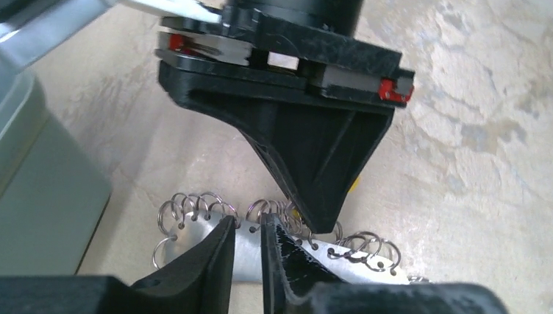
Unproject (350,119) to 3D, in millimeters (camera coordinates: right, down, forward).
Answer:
(32, -17, 141)

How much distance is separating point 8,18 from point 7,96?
1.93 inches

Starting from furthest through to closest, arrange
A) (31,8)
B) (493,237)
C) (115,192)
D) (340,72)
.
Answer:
(115,192) → (493,237) → (340,72) → (31,8)

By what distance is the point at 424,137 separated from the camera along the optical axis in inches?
9.38

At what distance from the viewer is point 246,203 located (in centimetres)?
21.6

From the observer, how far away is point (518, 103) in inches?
9.88

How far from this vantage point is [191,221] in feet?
0.692

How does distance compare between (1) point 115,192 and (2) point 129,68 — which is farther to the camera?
(2) point 129,68

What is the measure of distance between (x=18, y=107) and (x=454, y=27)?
13.01 inches

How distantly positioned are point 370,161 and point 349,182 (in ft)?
0.228

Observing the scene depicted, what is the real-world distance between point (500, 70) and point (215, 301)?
0.299 metres

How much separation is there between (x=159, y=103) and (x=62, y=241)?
0.428 ft

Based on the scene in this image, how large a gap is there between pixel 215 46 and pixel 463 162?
0.678 feet

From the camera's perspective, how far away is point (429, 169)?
0.225 meters

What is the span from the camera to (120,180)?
22.7 cm

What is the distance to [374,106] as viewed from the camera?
0.140 metres

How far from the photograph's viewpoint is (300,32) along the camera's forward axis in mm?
102

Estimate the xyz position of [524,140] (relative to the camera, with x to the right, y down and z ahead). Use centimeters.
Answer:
(18.2, -1.2, 23.5)

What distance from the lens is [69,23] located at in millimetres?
91

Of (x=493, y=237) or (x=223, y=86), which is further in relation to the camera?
(x=493, y=237)

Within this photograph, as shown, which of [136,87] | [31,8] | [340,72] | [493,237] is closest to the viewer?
[31,8]

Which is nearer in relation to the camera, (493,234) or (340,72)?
(340,72)

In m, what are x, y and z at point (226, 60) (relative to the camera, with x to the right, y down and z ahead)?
(-0.016, -0.032, 0.104)
